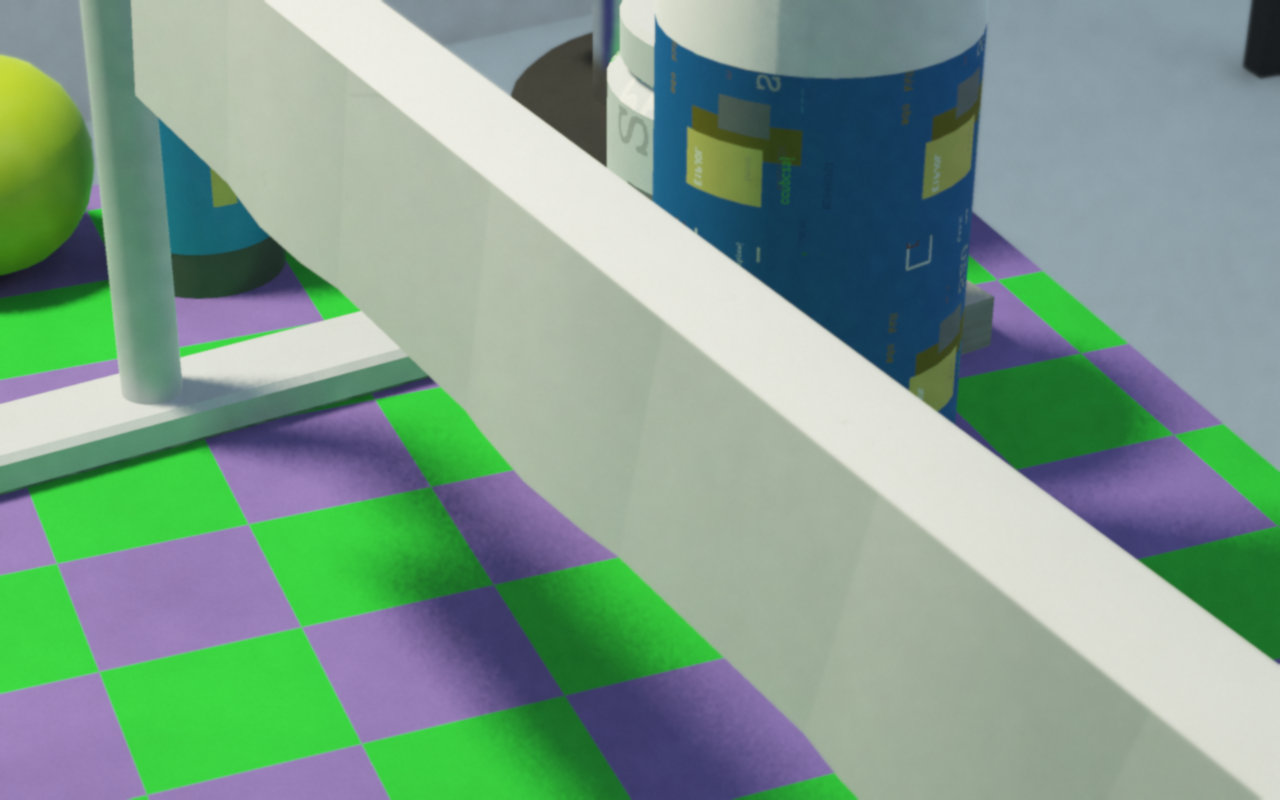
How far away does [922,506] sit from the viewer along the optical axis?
373 mm

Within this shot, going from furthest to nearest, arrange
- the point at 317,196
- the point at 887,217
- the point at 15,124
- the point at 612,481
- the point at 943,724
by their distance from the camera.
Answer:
the point at 15,124 > the point at 887,217 > the point at 317,196 > the point at 612,481 > the point at 943,724

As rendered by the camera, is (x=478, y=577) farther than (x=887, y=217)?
Yes

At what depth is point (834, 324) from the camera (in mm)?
595

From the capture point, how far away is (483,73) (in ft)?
10.973

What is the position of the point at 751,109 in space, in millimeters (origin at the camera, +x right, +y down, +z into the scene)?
(25, -64, 572)

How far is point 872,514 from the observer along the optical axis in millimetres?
380

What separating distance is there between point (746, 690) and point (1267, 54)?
2863mm

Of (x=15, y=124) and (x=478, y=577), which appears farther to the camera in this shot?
(x=15, y=124)

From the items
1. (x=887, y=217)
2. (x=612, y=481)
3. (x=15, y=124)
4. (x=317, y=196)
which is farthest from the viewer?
(x=15, y=124)

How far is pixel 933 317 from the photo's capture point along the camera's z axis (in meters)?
0.607

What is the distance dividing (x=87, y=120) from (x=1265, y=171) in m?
1.433

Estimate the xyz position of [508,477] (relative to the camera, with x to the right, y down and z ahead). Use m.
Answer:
(-0.036, 0.021, 0.706)

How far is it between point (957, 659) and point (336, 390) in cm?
39.2

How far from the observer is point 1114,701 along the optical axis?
1.112 feet

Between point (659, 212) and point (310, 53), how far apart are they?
10.6cm

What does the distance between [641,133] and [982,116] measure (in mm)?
2617

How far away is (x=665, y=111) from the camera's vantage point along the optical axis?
0.594 m

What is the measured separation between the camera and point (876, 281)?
0.592 meters

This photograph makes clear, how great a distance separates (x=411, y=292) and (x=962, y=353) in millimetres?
294

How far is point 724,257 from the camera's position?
0.442 metres

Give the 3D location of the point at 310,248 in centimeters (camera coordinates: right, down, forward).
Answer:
(-6.9, -3.2, 54.5)

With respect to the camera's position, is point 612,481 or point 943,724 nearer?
point 943,724
